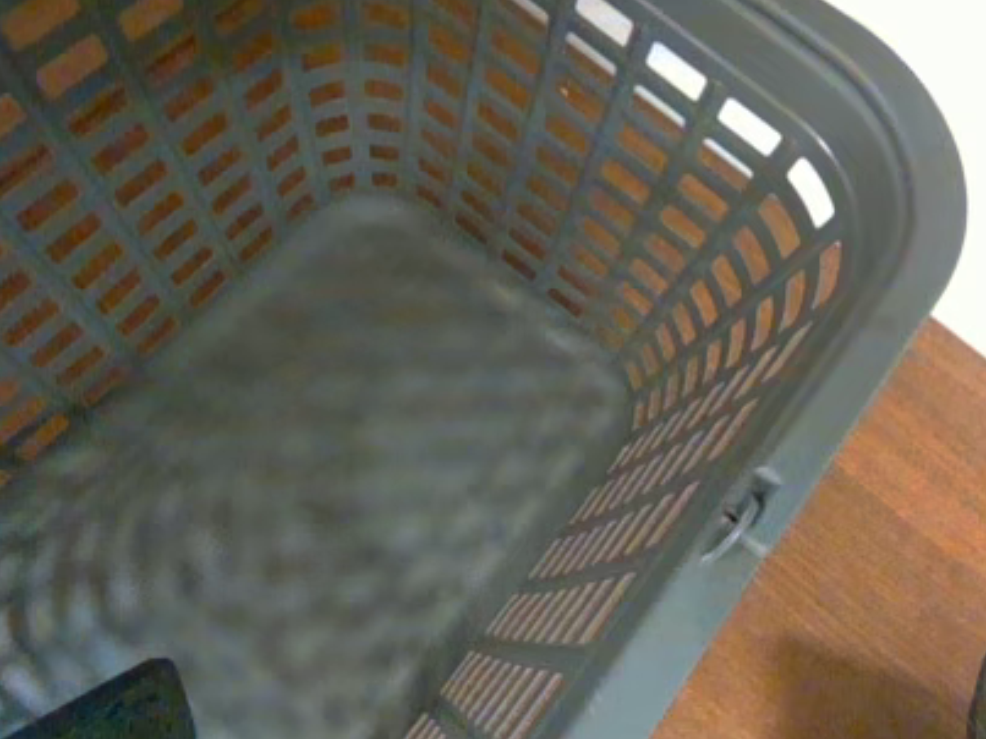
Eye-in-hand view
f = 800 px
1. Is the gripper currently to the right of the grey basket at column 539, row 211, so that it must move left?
yes
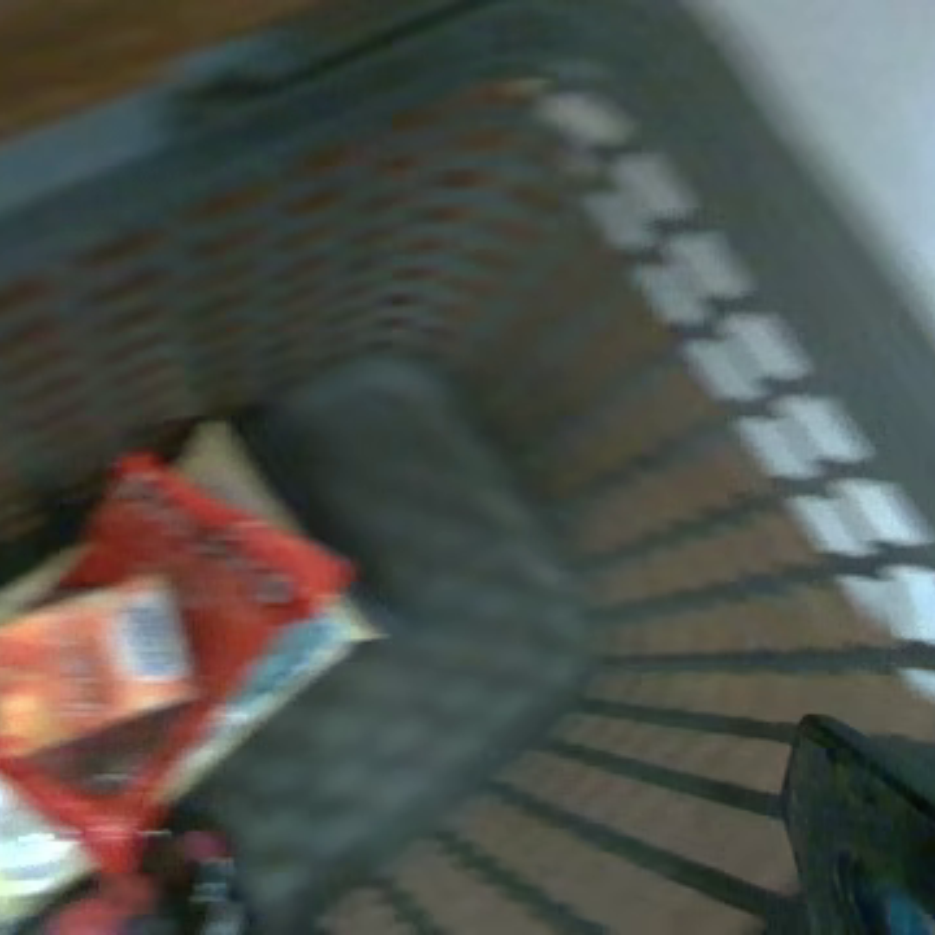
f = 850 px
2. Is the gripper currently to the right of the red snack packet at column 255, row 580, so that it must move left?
yes
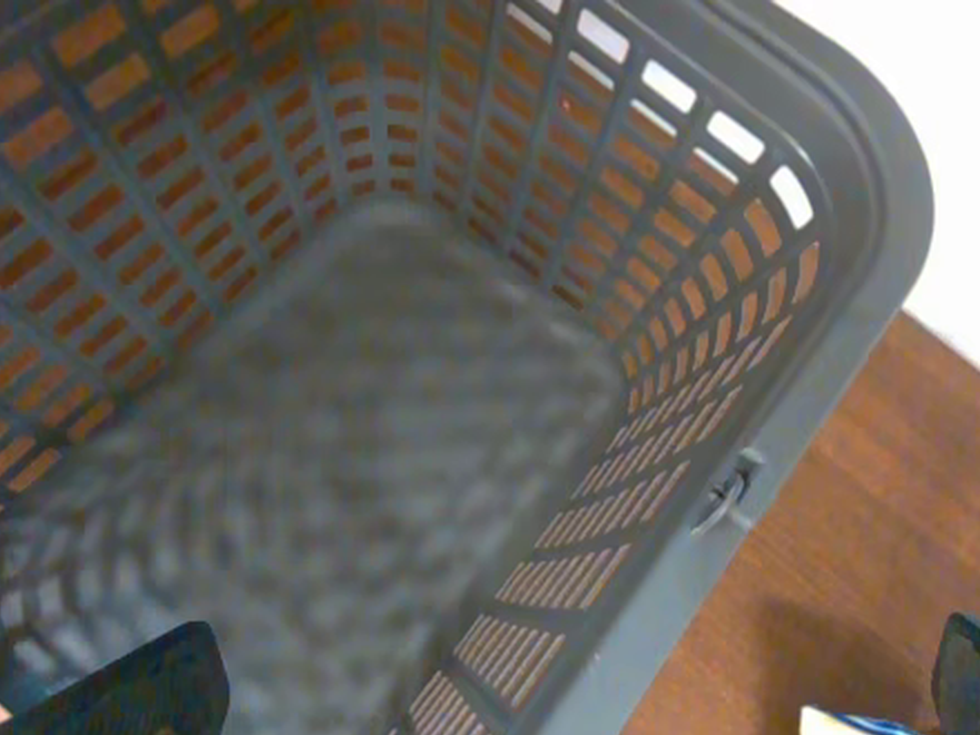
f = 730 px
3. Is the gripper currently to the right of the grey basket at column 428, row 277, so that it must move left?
yes
